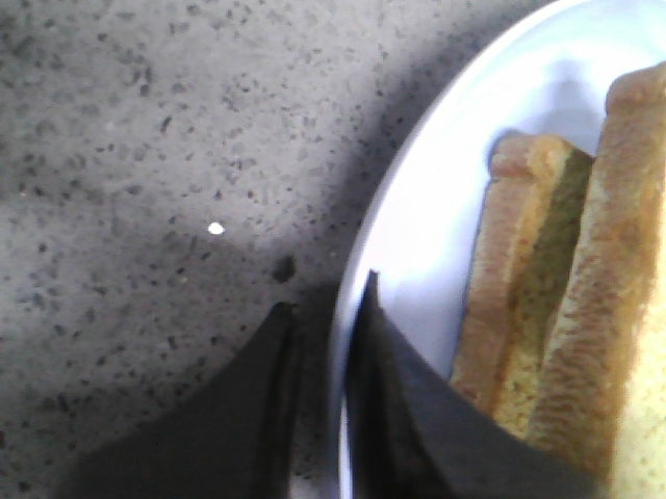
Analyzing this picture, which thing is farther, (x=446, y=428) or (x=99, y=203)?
(x=99, y=203)

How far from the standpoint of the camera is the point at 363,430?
3.80 inches

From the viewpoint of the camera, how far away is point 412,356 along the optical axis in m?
0.094

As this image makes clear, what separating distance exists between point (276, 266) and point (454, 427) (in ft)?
0.235

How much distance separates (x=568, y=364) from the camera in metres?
0.114

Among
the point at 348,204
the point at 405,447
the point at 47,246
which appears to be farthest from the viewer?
the point at 348,204

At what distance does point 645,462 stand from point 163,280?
111 mm

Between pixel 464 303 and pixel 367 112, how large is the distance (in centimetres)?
6.4

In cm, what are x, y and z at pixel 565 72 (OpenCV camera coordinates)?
(7.6, -5.1, 16.8)

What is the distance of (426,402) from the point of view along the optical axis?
79mm

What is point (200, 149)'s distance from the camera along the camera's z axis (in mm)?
123

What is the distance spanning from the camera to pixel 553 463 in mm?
68

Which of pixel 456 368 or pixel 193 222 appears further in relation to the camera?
pixel 456 368

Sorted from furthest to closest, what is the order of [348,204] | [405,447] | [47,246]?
[348,204]
[47,246]
[405,447]

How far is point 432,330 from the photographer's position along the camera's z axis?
0.151 m

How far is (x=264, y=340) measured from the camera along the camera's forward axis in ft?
0.325

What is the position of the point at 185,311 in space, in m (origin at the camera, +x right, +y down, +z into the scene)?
(-0.036, 0.021, 0.124)

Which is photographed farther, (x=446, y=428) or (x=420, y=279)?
(x=420, y=279)

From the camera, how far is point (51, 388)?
111 millimetres

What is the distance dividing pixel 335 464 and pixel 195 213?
0.065m

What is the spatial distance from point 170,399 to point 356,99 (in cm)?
9.2

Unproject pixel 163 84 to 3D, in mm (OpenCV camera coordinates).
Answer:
(-39, -33, 119)

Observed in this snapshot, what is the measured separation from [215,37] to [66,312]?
0.072 meters
